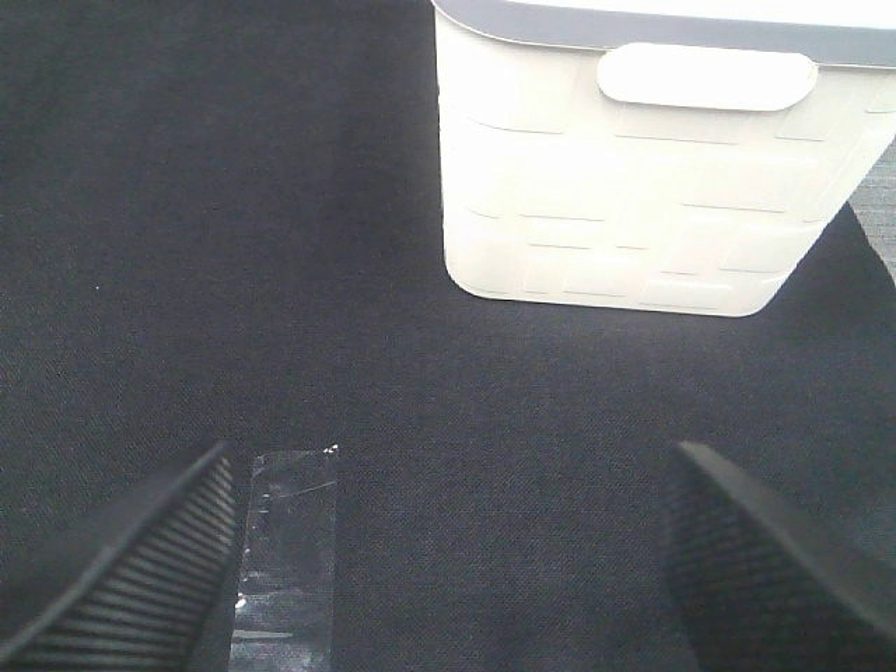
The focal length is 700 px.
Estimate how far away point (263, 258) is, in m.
0.460
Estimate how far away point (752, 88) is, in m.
0.299
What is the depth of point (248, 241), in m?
0.469
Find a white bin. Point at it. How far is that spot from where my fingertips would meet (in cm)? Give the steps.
Where the fingertips would meet: at (449, 494), depth ≈ 12.0 cm
White bin: at (637, 156), depth ≈ 34.2 cm
Ahead = object depth - fingertip depth = 34.2 - 12.0 = 22.2 cm
Right of the fingertips ≈ 9.2 cm
Down from the fingertips ≈ -10.7 cm
Total distance = sqrt(ahead^2 + right^2 + down^2) = sqrt(22.2^2 + 9.2^2 + (-10.7)^2) = 26.3 cm
